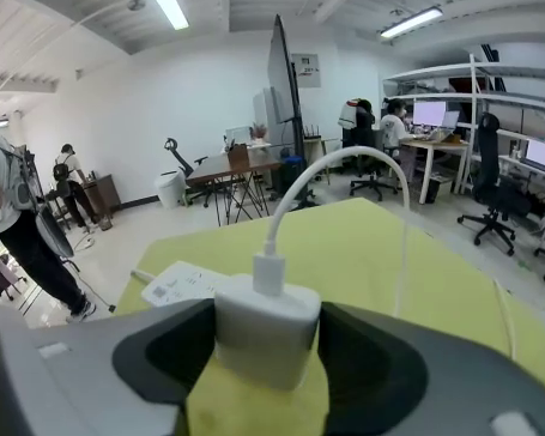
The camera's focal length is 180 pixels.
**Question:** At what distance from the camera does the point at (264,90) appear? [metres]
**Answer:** 2.08 meters.

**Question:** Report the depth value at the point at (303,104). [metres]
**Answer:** 2.66 meters.

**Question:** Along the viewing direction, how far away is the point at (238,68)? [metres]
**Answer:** 2.37 meters.

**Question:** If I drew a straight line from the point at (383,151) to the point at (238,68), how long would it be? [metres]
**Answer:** 2.51 meters.

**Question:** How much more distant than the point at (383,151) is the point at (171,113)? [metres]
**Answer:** 0.63 meters.

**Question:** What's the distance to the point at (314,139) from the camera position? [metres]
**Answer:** 2.67 meters.

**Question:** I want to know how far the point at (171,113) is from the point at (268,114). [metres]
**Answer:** 1.64 meters.

